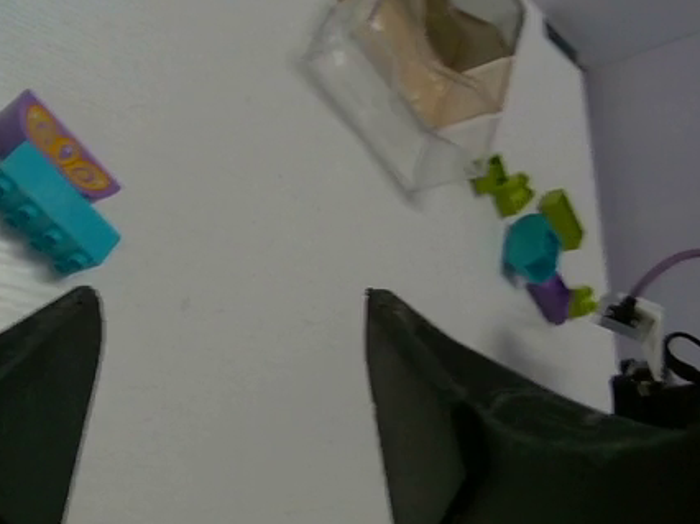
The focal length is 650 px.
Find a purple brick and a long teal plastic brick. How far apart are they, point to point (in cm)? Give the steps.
Purple brick: at (27, 120), depth ≈ 29.0 cm
Long teal plastic brick: at (27, 189), depth ≈ 28.4 cm
Gap in the image plane ≈ 3.2 cm
Depth gap = 29.0 - 28.4 = 0.6 cm
Total distance = √(gap in the image plane² + depth gap²) = √(3.2² + 0.6²) = 3.3 cm
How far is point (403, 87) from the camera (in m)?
0.562
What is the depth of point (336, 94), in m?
0.505
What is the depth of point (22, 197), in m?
0.287
